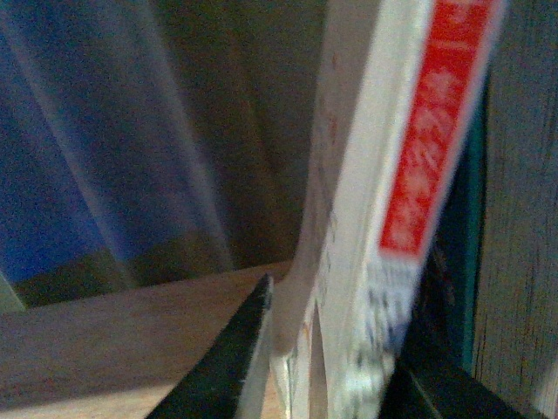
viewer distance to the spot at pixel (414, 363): 63 mm
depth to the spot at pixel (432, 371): 61 mm
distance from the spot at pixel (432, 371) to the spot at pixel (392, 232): 26 mm
